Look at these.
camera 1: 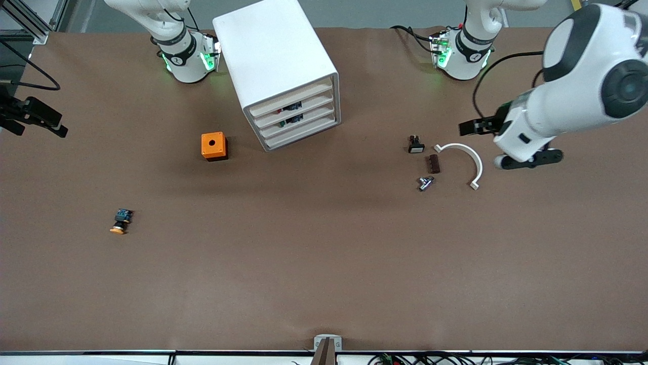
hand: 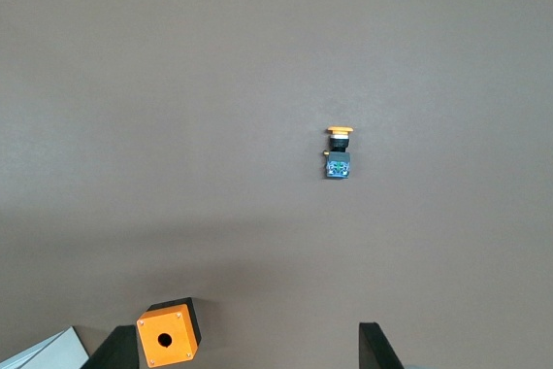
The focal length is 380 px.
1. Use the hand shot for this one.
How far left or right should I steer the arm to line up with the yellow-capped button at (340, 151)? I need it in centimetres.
The sideways correction needed to align the end effector with the yellow-capped button at (340, 151) is 11.7 centimetres to the right.
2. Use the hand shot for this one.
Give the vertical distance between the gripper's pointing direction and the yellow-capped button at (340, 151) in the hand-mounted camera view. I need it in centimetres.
In gripper coordinates, the vertical delta from the gripper's pointing axis to the yellow-capped button at (340, 151) is 7.5 centimetres up.
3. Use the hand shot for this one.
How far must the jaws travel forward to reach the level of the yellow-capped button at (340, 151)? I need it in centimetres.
The along-axis distance from the fingertips to the yellow-capped button at (340, 151) works out to 41.8 centimetres.
